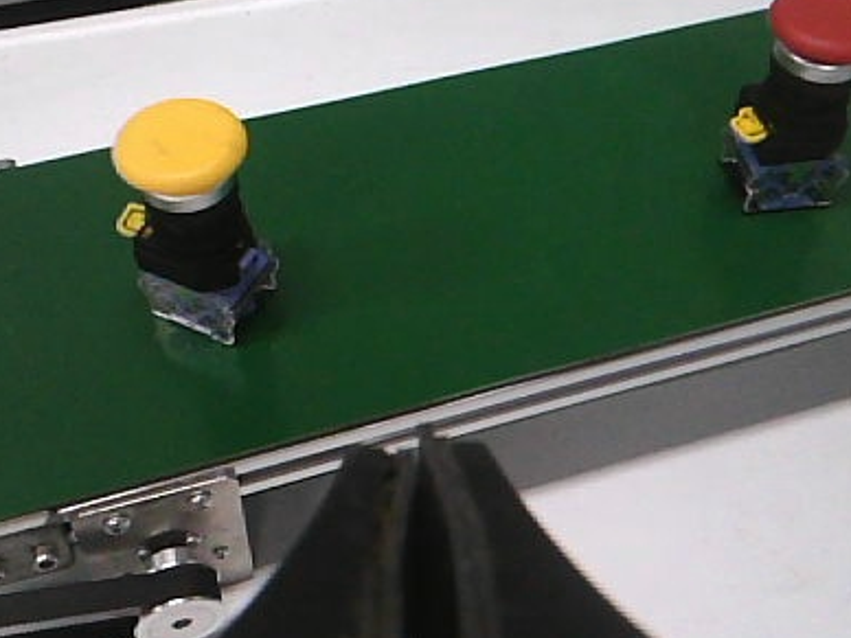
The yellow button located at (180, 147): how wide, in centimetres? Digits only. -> 3.7
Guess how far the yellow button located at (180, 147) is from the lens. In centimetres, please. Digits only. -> 30.1
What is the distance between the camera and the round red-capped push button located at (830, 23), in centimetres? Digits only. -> 33.7
